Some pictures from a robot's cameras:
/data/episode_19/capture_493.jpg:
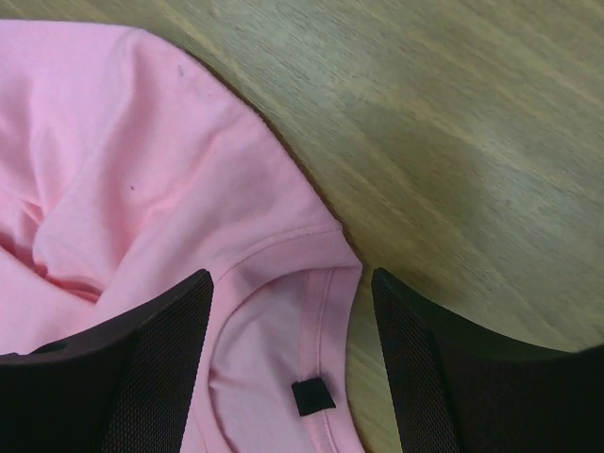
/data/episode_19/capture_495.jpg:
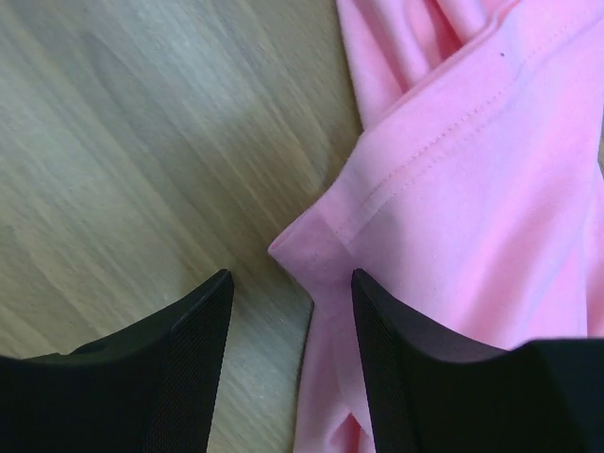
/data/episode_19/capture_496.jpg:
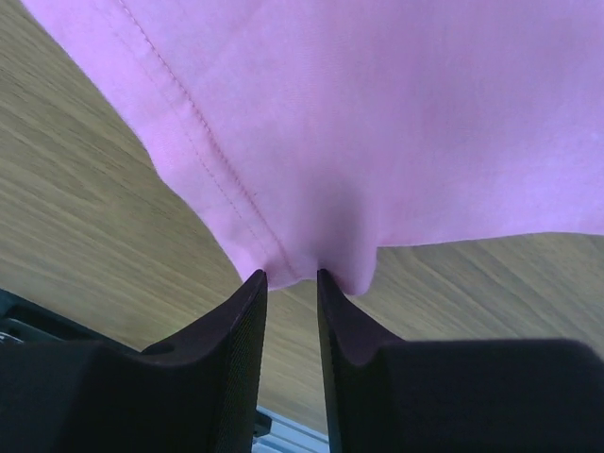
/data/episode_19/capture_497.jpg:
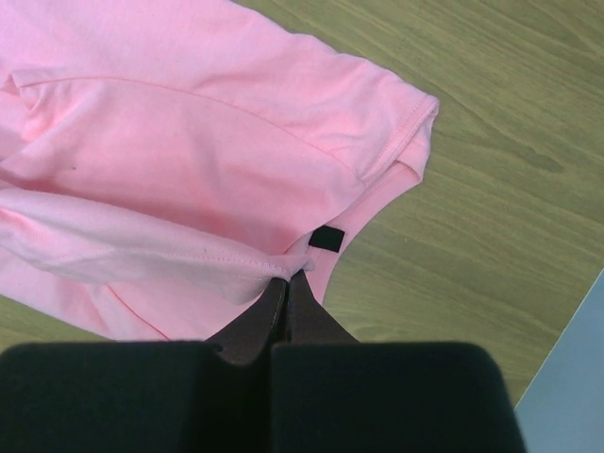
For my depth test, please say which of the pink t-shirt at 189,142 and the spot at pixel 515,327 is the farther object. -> the spot at pixel 515,327
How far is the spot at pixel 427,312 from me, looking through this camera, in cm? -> 27.7 centimeters
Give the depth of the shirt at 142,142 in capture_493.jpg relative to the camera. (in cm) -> 17.6 centimeters
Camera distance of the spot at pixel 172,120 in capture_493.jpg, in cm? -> 16.9 centimeters
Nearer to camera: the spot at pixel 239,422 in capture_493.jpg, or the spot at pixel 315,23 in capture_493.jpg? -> the spot at pixel 315,23 in capture_493.jpg
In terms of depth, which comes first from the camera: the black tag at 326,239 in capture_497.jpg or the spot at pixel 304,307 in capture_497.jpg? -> the spot at pixel 304,307 in capture_497.jpg
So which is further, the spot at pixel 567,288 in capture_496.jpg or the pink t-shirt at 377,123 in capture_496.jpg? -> the spot at pixel 567,288 in capture_496.jpg
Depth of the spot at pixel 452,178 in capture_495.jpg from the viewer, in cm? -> 13.7 centimeters
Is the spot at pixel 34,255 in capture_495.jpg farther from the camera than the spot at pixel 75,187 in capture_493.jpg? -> nope
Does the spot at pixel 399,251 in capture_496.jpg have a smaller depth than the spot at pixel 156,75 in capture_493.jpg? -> yep
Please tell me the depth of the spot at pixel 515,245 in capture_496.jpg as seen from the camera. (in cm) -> 13.3 centimeters
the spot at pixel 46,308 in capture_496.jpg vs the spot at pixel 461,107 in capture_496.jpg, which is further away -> the spot at pixel 46,308 in capture_496.jpg
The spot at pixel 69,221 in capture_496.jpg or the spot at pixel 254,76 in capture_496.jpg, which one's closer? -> the spot at pixel 254,76 in capture_496.jpg
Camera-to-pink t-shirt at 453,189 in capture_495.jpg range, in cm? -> 13.8 centimeters
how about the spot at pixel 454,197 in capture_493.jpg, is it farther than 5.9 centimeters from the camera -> yep
